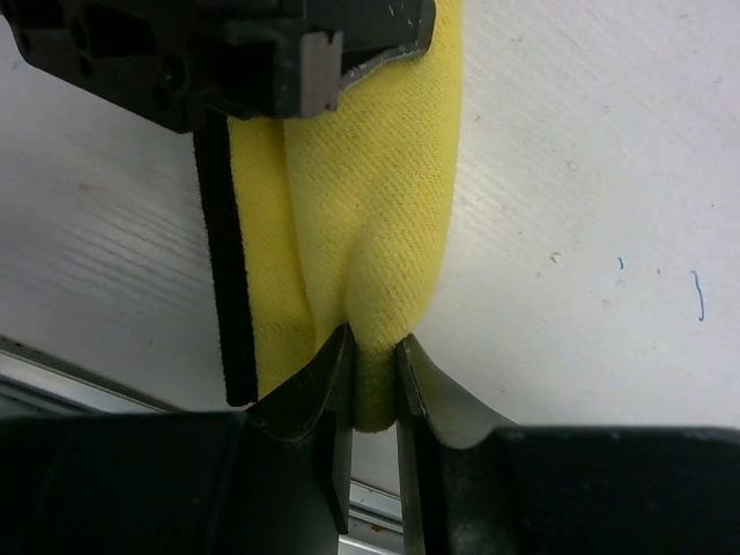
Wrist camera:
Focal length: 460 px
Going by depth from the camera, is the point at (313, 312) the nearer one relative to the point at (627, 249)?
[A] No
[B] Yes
[B]
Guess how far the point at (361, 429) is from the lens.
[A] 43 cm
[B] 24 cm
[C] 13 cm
[C]
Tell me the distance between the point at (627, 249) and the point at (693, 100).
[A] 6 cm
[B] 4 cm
[A]
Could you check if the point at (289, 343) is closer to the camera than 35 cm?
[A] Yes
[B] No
[A]
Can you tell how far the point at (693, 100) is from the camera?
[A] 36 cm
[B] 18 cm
[B]
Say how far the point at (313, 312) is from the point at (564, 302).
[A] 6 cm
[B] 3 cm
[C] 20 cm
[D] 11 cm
[D]
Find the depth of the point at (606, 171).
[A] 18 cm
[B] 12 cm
[A]
